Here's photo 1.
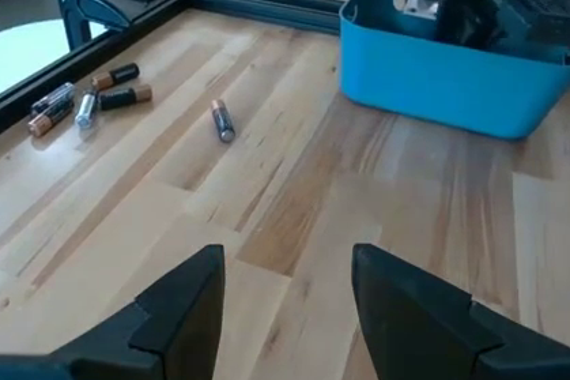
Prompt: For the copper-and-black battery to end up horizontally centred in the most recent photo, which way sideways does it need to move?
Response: right

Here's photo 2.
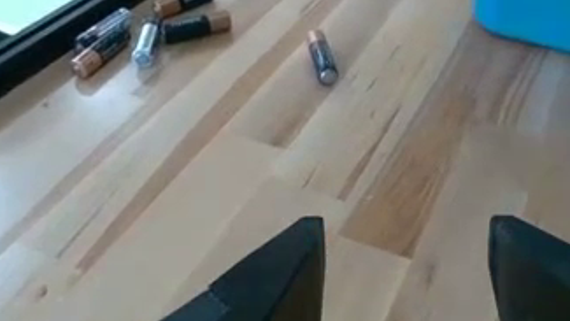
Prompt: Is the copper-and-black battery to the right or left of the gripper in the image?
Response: left

